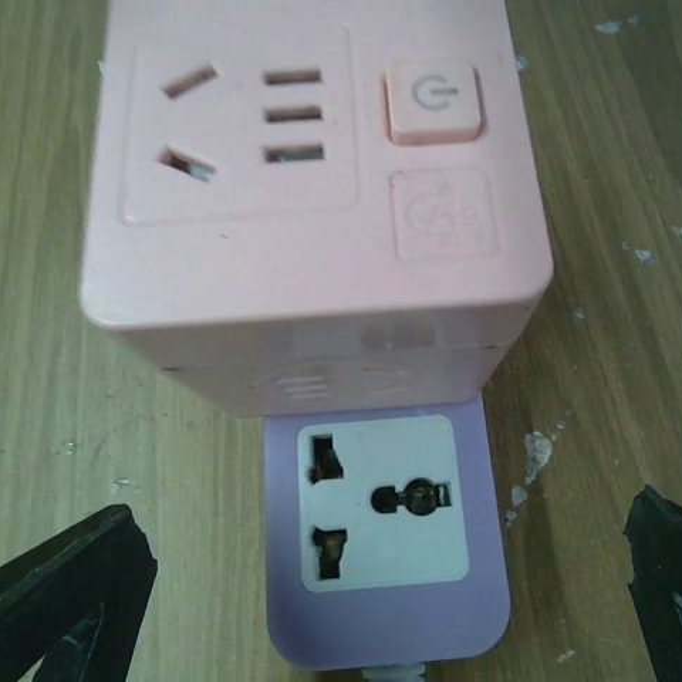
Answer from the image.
Input: Not the length, the width: how wide is the socket at (378,482)?
a: 33 millimetres
b: 112 millimetres
c: 61 millimetres
Output: a
Input: What distance separates the socket at (378,482) from the camera?
a: 54 millimetres
b: 117 millimetres
Output: b
